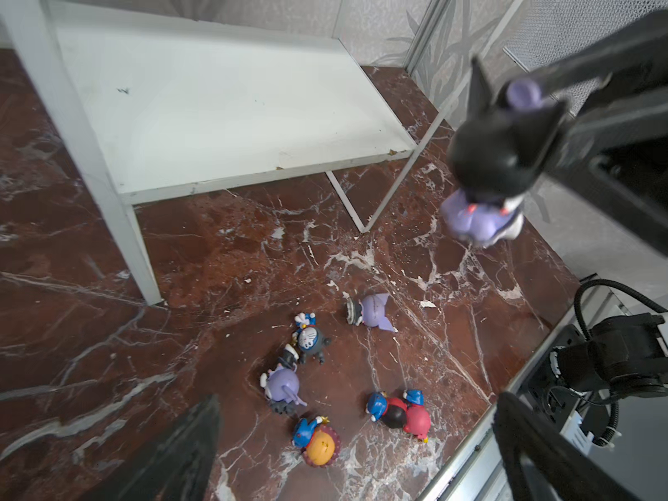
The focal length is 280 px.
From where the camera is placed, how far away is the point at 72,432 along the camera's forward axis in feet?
0.827

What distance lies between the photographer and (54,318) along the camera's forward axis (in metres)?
0.286

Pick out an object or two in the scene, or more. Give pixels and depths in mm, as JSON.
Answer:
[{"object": "black toy figurine", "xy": [491, 159], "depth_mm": 94}]

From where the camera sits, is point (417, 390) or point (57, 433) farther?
point (417, 390)

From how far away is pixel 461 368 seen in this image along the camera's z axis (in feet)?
1.265

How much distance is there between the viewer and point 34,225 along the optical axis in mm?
320

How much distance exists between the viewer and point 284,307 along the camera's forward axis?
35.5 cm

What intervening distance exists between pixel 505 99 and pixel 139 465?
0.497 feet

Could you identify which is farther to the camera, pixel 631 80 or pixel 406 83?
pixel 406 83

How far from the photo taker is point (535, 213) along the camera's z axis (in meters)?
0.672

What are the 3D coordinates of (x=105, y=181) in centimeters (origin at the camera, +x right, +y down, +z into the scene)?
(-12.8, -3.7, 17.1)

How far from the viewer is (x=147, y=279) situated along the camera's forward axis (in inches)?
10.53

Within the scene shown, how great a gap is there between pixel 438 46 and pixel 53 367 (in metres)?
0.967

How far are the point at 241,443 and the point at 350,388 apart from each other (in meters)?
0.122

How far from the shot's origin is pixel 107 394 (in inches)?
10.62

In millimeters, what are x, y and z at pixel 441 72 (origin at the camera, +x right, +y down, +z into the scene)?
(310, -474, 776)

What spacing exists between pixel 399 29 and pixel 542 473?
0.919 meters
